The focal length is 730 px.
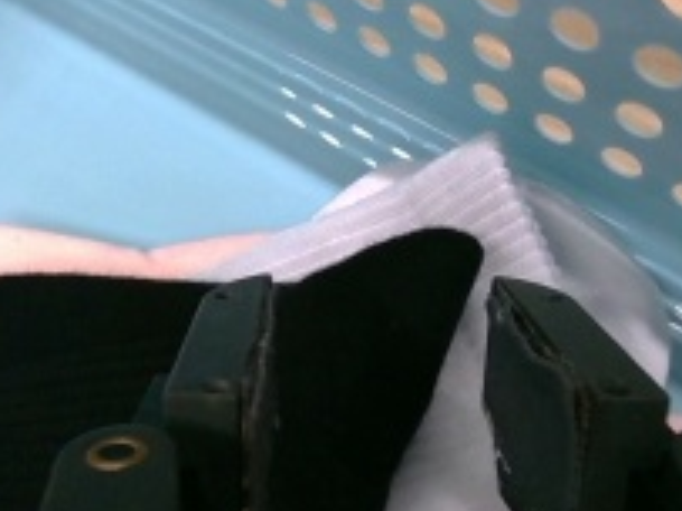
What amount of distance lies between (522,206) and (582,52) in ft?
0.093

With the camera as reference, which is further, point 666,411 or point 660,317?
point 660,317

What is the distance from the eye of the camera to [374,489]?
0.405ft

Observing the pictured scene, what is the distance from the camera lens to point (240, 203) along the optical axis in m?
0.184

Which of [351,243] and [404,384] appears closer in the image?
[404,384]

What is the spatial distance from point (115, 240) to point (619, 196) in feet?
0.396

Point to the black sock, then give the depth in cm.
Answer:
(28, 391), 14.3 cm

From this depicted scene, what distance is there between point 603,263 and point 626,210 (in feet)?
0.060

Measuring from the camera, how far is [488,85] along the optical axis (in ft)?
0.500

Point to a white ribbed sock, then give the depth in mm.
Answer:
[478, 203], 138 mm

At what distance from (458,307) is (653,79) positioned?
0.049 meters

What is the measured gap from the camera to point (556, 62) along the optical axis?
0.437ft

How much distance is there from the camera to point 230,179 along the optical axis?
18.7 cm

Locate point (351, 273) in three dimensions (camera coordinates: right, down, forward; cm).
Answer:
(0.2, 0.3, 11.7)

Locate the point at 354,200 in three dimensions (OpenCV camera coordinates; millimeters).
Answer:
(3, -12, 158)

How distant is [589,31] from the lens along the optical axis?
0.400 feet

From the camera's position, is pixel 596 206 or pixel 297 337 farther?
pixel 596 206

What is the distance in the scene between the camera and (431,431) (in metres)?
0.127

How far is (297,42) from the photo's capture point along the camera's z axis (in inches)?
7.45
